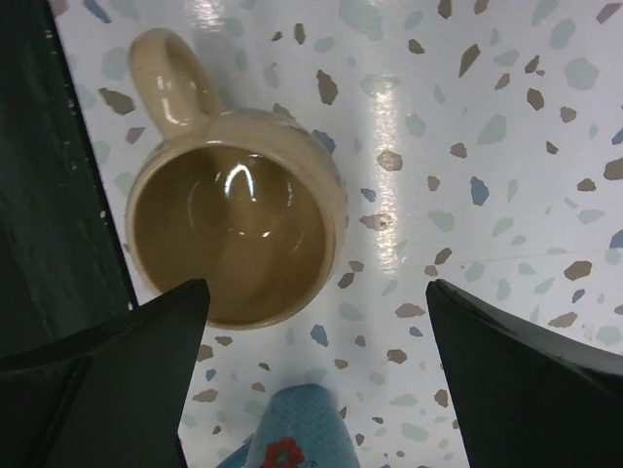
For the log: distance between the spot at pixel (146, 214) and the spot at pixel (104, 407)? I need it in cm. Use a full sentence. A string stretched from the spot at pixel (146, 214) to the spot at pixel (104, 407) would measure 9.7 centimetres.
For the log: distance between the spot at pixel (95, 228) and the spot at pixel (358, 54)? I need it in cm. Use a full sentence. A string stretched from the spot at pixel (95, 228) to the spot at pixel (358, 54) would measure 19.3 centimetres.
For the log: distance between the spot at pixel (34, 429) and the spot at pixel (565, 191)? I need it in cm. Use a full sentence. A string stretched from the spot at pixel (34, 429) to the spot at pixel (565, 191) would measure 28.0 centimetres.
